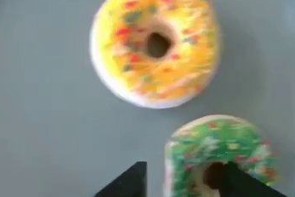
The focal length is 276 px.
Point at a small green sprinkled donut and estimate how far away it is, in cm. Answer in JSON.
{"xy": [216, 174], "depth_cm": 10.6}
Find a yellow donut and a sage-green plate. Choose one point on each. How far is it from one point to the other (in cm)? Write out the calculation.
Yellow donut: at (154, 39), depth ≈ 11.3 cm
Sage-green plate: at (16, 101), depth ≈ 12.8 cm
Offset in the image plane ≈ 6.9 cm
Depth offset = 12.8 - 11.3 = 1.5 cm
Straight-line distance = √(offset in the image plane² + depth offset²) = √(6.9² + 1.5²) = 7.1 cm
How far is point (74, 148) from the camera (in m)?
0.131
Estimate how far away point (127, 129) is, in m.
0.132
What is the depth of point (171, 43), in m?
0.112
